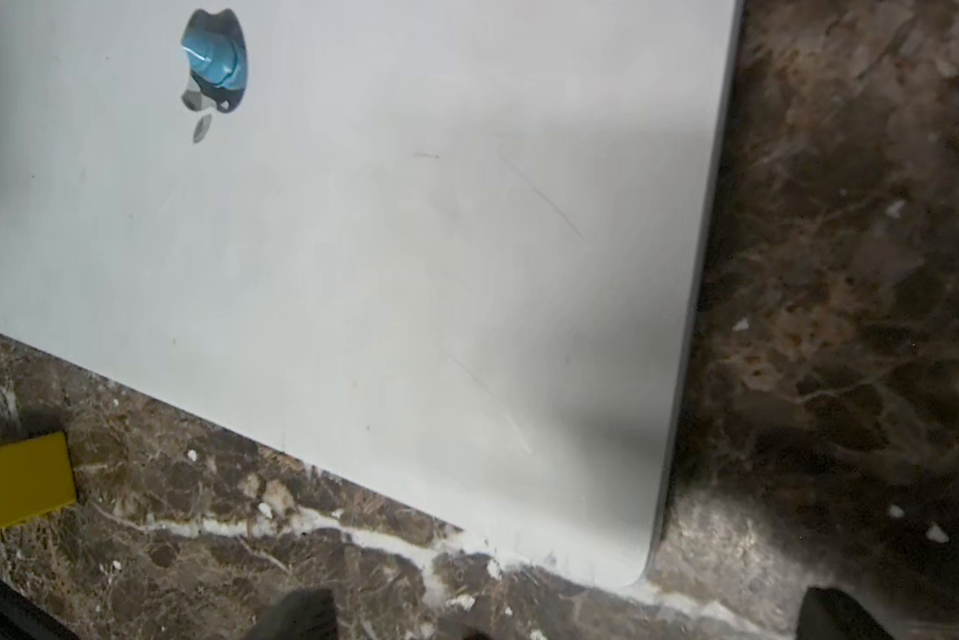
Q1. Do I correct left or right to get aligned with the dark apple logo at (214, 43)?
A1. Left.

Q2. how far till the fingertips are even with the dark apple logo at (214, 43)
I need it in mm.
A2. Roughly 128 mm ahead of the tips.

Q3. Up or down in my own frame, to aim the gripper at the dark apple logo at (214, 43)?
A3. You'd move up.

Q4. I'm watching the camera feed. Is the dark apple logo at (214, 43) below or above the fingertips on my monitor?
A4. The dark apple logo at (214, 43) appears above the fingertips in the photo.

